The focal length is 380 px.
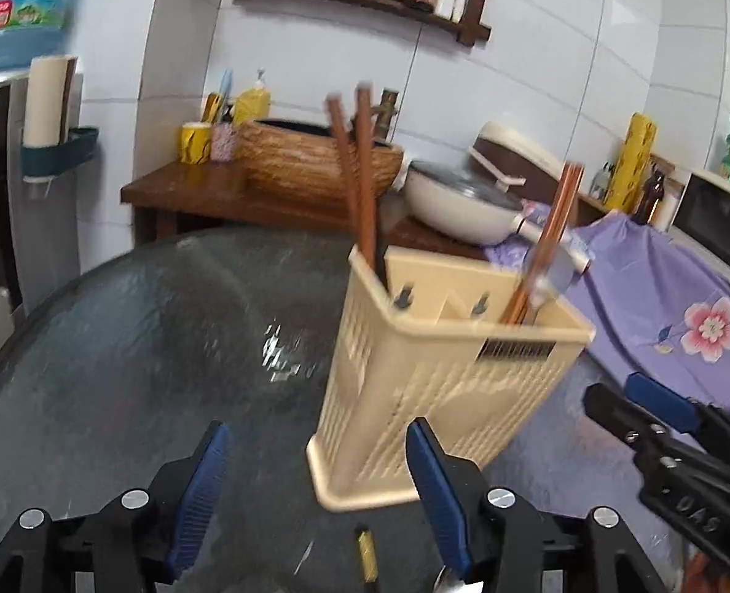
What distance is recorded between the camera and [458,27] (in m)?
0.862

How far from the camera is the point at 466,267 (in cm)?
23.0

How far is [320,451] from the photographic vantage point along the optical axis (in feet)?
0.804

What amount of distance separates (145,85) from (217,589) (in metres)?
0.877

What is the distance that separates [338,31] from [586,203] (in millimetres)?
989

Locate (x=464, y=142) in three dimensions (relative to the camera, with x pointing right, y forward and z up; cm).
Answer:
(32.6, 110.6, 49.0)

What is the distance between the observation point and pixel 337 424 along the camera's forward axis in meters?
0.209

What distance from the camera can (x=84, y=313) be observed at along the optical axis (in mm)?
312

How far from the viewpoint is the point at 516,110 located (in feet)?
3.452

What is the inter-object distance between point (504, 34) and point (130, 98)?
1.069m

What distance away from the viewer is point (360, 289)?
0.180m

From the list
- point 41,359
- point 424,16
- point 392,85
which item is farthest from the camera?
point 392,85

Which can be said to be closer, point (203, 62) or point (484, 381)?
point (484, 381)

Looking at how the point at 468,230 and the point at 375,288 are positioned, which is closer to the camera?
the point at 375,288

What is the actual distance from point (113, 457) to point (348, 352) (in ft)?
0.597

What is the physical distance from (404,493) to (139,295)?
1.109 ft

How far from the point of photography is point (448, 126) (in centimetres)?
107.8

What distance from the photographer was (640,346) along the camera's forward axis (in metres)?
0.669

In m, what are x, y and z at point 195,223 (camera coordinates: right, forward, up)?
(-0.373, 0.768, 0.168)

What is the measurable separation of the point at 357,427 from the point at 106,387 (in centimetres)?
21.7

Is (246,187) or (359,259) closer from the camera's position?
(359,259)

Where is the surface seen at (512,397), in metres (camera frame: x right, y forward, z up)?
(0.086, 0.201, -0.056)

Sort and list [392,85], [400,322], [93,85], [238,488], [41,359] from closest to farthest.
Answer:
[400,322], [238,488], [41,359], [93,85], [392,85]
